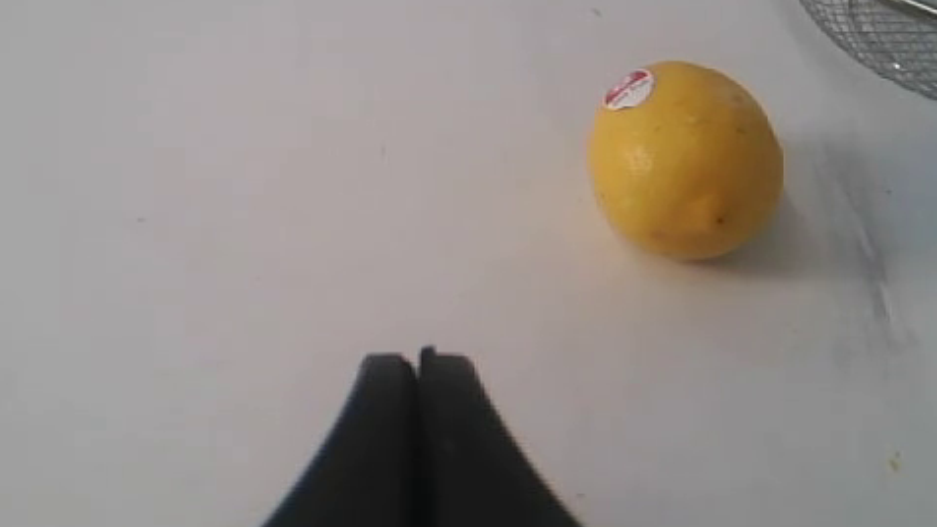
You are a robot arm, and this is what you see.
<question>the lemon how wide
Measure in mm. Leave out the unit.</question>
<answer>54</answer>
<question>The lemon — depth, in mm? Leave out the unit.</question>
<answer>268</answer>
